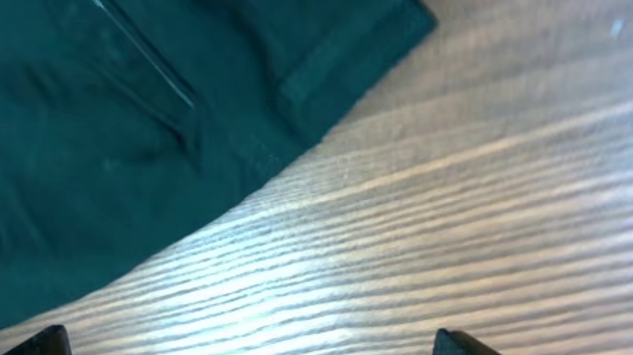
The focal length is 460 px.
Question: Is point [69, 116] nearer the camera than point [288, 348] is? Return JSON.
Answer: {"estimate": true}

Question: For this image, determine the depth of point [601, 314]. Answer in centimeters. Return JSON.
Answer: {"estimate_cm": 21}

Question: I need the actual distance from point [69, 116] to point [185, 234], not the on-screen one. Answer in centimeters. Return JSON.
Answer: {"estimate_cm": 8}

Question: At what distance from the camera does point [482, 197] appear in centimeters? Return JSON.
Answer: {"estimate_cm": 20}

